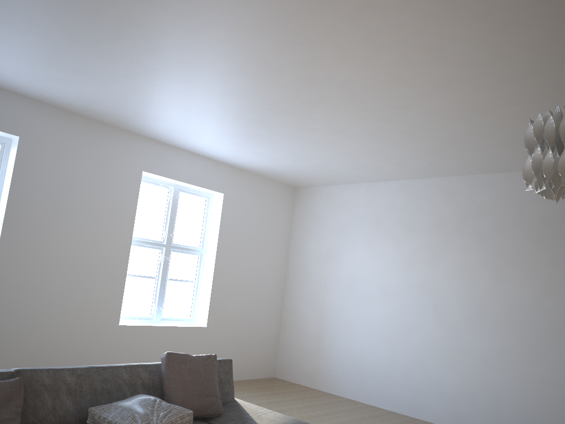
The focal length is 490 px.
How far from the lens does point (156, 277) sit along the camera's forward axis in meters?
5.90

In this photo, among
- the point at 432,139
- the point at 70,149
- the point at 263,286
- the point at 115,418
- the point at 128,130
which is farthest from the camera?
the point at 263,286

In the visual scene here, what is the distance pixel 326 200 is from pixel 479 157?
2.49 meters

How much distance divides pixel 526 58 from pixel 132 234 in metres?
4.15

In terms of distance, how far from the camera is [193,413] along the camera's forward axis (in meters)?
2.93

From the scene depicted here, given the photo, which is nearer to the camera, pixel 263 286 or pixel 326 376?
pixel 326 376

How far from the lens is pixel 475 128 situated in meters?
4.12

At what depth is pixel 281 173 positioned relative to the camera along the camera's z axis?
657 centimetres

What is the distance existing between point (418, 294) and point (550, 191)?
409 cm

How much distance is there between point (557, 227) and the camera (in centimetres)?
489

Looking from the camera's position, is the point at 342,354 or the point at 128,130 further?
the point at 342,354

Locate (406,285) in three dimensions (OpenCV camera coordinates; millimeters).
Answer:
(1492, 794, 5891)

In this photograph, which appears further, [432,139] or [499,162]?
[499,162]

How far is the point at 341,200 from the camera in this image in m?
6.78

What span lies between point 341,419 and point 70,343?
2873mm

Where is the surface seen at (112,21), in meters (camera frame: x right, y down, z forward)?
(-1.05, -1.22, 3.01)

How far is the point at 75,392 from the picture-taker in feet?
8.56

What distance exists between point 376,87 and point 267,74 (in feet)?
2.60

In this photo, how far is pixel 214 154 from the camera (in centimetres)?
597

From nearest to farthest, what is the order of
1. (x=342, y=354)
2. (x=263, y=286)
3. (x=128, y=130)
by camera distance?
(x=128, y=130), (x=342, y=354), (x=263, y=286)

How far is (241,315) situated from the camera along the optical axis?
657 centimetres

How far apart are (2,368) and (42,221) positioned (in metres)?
1.38

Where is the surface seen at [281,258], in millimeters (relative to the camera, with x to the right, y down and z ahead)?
(-12, 561, 7162)
